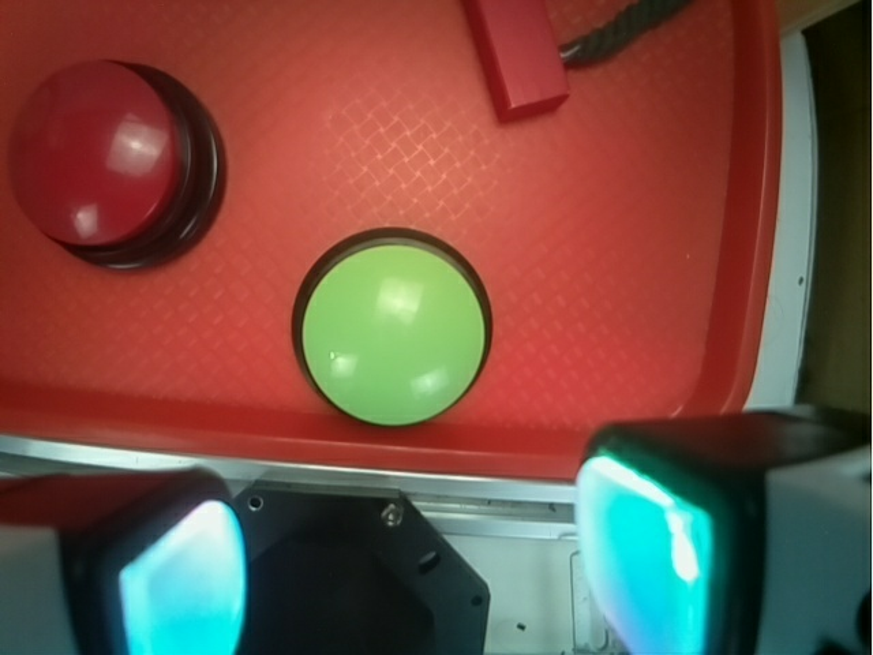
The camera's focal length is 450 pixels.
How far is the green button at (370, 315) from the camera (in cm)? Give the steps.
True size: about 7.3 cm
Endpoints: (310, 285), (479, 370)
Apparent size = sqrt((479 - 310)^2 + (370 - 285)^2) = 189 px
Depth = focal length * true size / apparent size = 450 * 7.3 / 189 = 17.4 cm
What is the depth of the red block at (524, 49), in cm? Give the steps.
True size: about 3.1 cm
Endpoints: (482, 62), (554, 41)
Apparent size = sqrt((554 - 482)^2 + (62 - 41)^2) = 75 px
Depth = focal length * true size / apparent size = 450 * 3.1 / 75 = 18.6 cm
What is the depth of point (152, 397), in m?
0.21
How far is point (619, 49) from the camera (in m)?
0.19
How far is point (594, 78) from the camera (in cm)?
19.8
